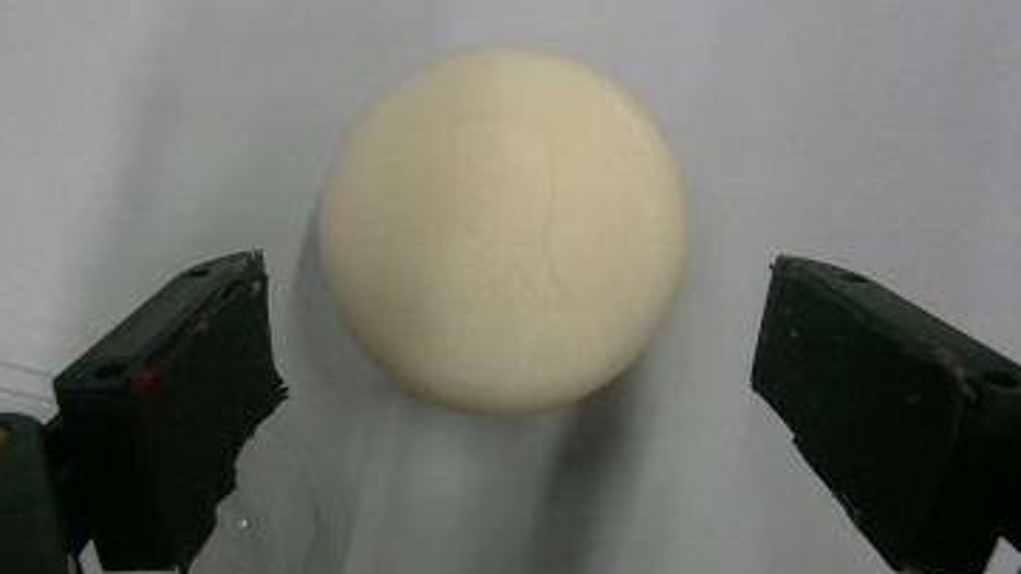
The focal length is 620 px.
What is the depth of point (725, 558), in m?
0.133
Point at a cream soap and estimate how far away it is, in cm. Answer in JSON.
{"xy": [502, 227], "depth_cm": 10.2}
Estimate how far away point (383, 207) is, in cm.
10.4
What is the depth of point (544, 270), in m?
0.101
